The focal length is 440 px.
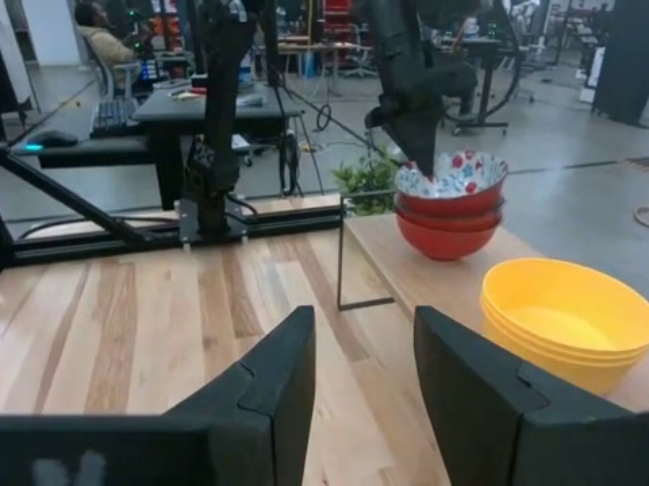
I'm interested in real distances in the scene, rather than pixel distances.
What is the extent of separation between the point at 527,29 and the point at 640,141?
179.7cm

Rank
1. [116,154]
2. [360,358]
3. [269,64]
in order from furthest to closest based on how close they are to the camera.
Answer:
[269,64], [116,154], [360,358]

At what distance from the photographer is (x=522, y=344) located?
0.299 meters

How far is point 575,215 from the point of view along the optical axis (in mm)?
3131

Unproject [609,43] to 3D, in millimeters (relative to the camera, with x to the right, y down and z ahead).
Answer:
(3364, -2358, 5159)

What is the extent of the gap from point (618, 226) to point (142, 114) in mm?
3085

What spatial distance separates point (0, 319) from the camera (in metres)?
0.624

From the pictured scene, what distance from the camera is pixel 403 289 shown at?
1.448 feet

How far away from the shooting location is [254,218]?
2.955 ft

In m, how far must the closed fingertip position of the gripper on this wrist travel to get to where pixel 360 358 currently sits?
0.474

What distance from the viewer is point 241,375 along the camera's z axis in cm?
6.9

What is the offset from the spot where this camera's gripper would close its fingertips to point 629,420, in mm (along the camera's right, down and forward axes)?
(18, -2, -68)

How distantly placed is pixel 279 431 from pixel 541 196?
3788 mm

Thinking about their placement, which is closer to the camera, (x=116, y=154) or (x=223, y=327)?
(x=223, y=327)

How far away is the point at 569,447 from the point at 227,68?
2.259ft

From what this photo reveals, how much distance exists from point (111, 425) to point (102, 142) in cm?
136.4

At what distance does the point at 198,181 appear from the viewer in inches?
30.51

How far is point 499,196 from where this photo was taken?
45.3 cm

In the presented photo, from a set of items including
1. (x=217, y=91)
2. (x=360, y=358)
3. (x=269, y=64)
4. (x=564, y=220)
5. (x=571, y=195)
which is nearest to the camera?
(x=360, y=358)

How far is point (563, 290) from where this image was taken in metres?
0.375

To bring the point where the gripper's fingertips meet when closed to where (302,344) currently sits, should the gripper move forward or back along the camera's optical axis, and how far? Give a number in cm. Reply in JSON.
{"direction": "back", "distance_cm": 2.7}

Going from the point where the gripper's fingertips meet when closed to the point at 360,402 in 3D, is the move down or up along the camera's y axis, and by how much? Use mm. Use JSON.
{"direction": "down", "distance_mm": 164}

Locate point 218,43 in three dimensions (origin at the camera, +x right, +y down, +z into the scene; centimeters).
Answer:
(-15.2, -28.5, 62.6)

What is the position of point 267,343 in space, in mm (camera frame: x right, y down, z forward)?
(-11, 19, 83)

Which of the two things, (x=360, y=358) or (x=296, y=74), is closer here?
(x=360, y=358)

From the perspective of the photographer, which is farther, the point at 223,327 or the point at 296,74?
the point at 296,74

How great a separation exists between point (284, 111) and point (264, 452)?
4.260ft
